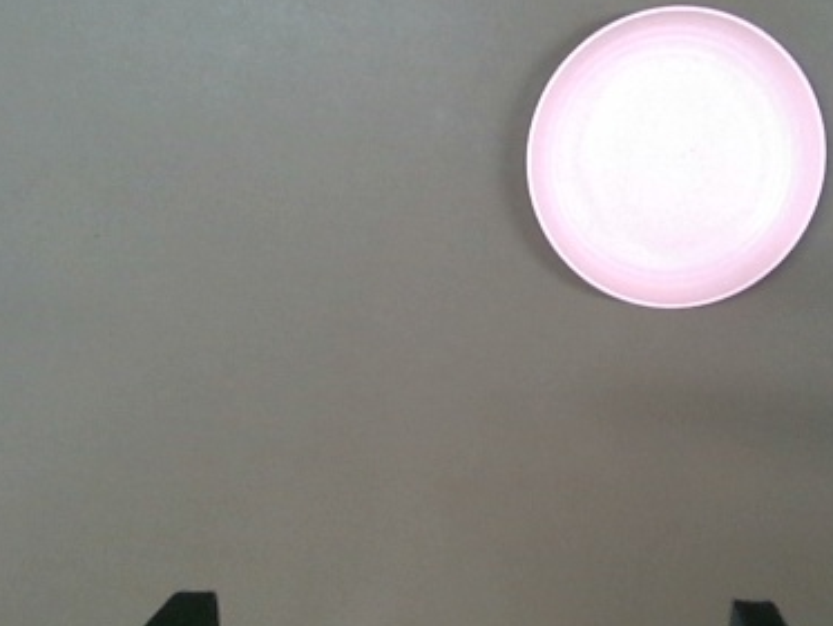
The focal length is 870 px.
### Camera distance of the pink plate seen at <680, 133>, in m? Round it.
approximately 0.59 m

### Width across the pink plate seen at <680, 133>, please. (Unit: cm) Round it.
approximately 20 cm

